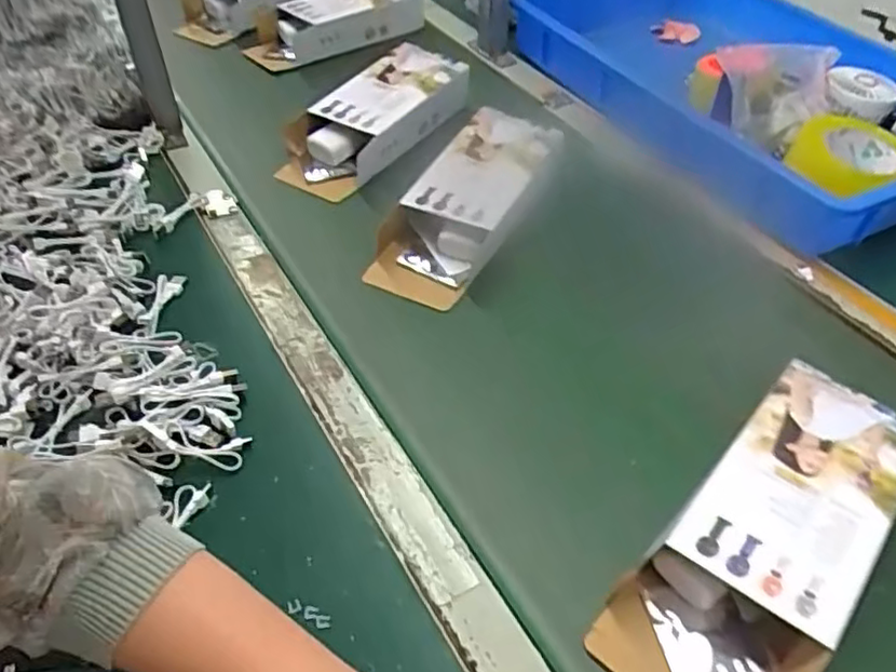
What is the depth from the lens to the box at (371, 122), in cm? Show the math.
Opposite edges: (287, 183), (451, 57)
Physical size across the view ≈ 24.3 cm
Size in the image = sqrt((451 - 287)^2 + (183 - 57)^2) = 207 px
Focal length ≈ 680 px
Depth = focal length * physical size / size in the image = 680 * 24.3 / 207 = 79.8 cm
